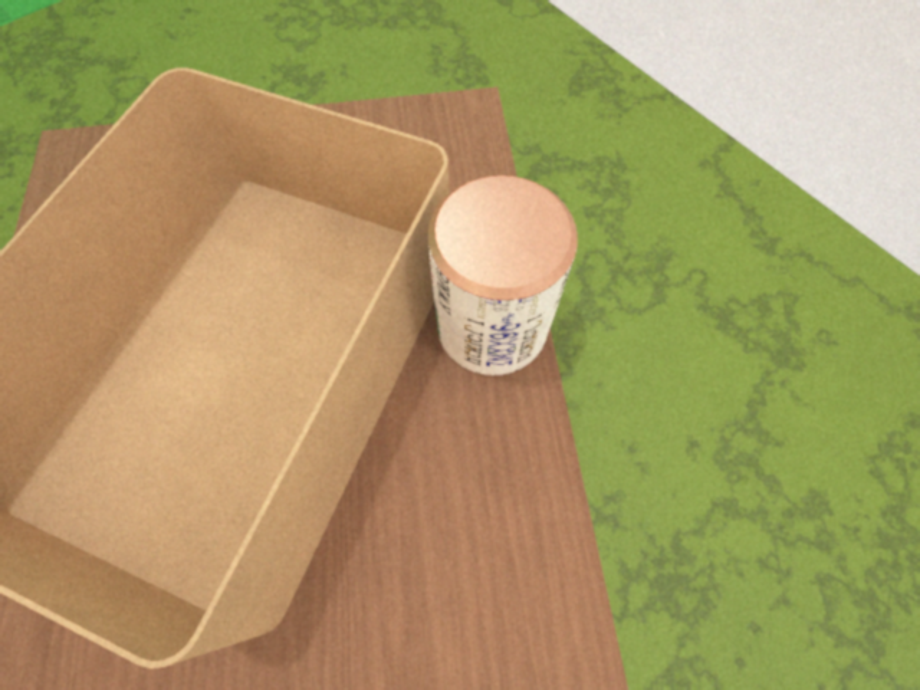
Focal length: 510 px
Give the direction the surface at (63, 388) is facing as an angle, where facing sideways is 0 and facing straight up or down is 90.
About 0 degrees.
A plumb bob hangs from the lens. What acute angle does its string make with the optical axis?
About 24 degrees.
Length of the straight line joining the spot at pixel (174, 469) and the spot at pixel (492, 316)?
About 8.6 inches.
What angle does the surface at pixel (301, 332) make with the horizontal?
About 0 degrees.
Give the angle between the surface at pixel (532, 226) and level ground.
About 0 degrees.
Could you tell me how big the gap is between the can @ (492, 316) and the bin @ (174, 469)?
About 0.3 inches.
